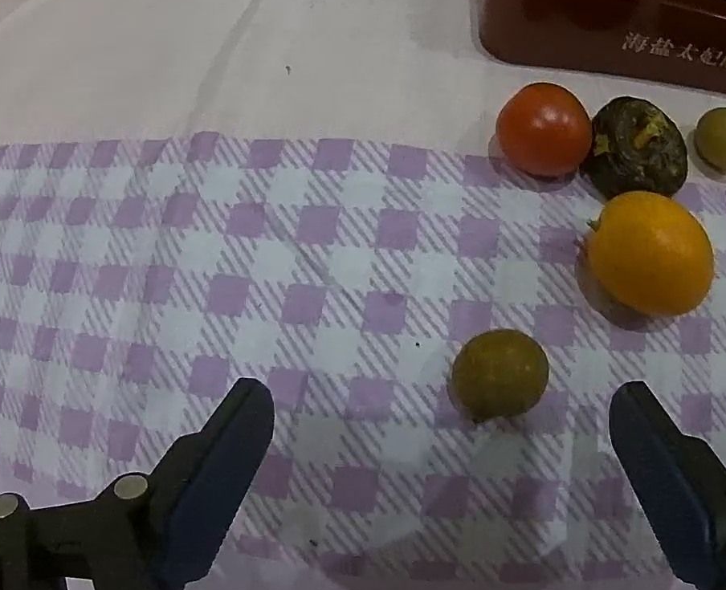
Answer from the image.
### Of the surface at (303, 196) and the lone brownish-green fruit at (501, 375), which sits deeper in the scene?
the surface at (303, 196)

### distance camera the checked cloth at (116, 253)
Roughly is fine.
17 centimeters

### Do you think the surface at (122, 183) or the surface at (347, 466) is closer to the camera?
the surface at (347, 466)

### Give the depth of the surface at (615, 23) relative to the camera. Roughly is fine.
14 centimeters

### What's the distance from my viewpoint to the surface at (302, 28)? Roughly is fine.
19 centimeters

